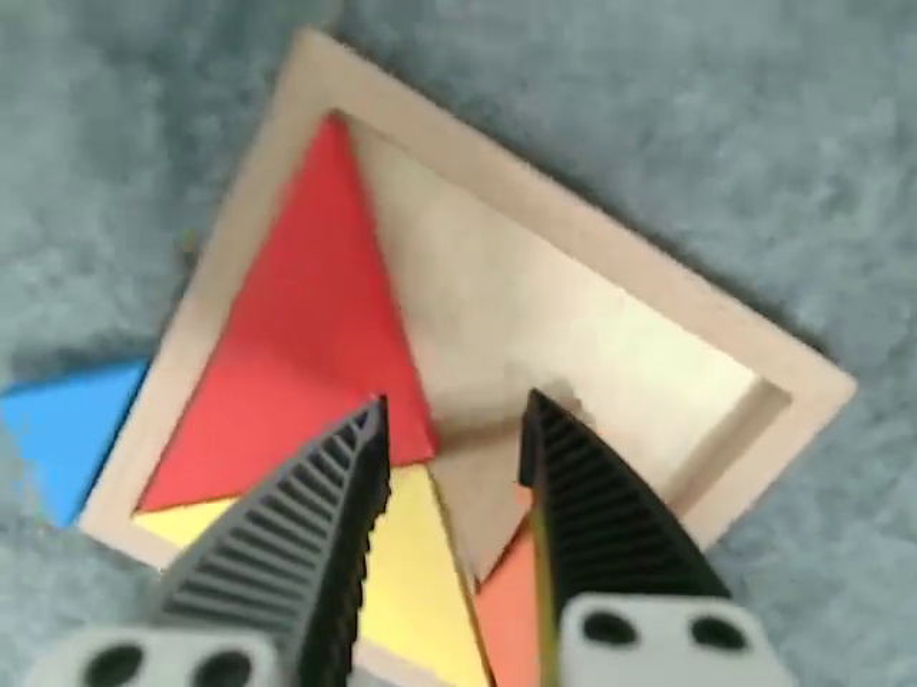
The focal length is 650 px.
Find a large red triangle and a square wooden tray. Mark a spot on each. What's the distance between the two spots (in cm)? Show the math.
Large red triangle: pixel (308, 345), depth ~ 12.4 cm
Square wooden tray: pixel (618, 244), depth ~ 11.7 cm
Difference in the image plane ~ 6.0 cm
Depth difference = 12.4 - 11.7 = 0.7 cm
Distance = sqrt(difference in the image plane**2 + depth difference**2) = sqrt(6.0**2 + 0.7**2) = 6.0 cm
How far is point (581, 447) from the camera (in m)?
0.109
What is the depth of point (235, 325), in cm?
12.3
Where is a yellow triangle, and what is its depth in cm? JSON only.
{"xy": [409, 560], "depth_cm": 14.2}
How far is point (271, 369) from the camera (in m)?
0.127
